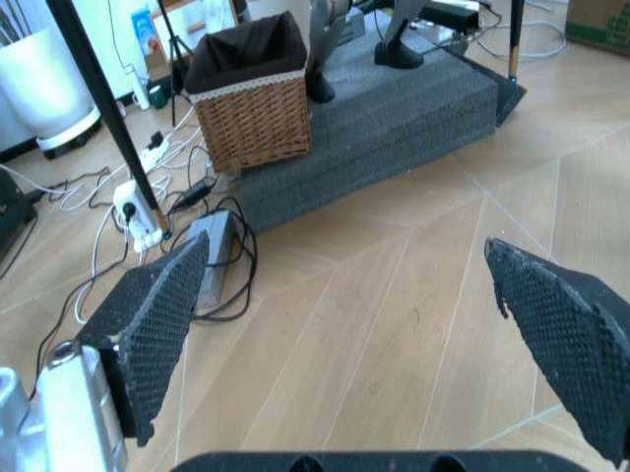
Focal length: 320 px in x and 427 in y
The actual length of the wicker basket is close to 28.5 cm.
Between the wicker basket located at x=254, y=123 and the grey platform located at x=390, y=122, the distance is 38.4 cm.
